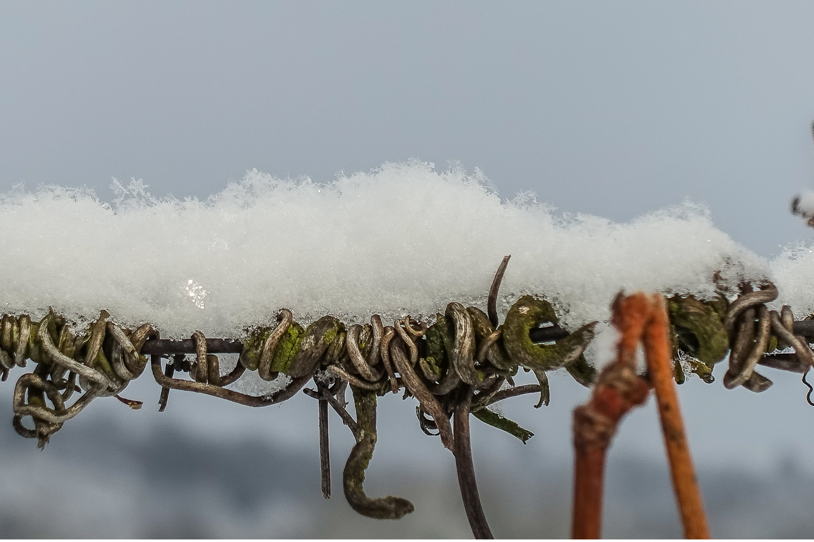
<question>Determine whether the point at <421, 344> is positioned at a distance of less than 330 mm from the camera.
(A) No (B) Yes</question>
<answer>(B) Yes</answer>
<question>In this picture, how far from the camera is the twisted plant stem near <364, 460>?
(A) 128 mm (B) 63 mm</question>
<answer>(A) 128 mm</answer>
<question>how far away is the point at <243, 198> from the camera in this shot
(A) 86 mm (B) 156 mm (C) 280 mm (D) 504 mm</question>
<answer>(B) 156 mm</answer>
<question>What's the camera's distance to the point at <193, 290>?
(A) 267 mm (B) 74 mm (C) 140 mm (D) 39 mm</question>
<answer>(C) 140 mm</answer>
<question>What's the depth of the point at <545, 252> in this frame?
(A) 514 mm (B) 260 mm (C) 132 mm (D) 67 mm</question>
<answer>(C) 132 mm</answer>
<question>what's the real distance the twisted plant stem near <364, 460> to the point at <243, 198>
(A) 12 mm (B) 57 mm (C) 26 mm</question>
<answer>(B) 57 mm</answer>
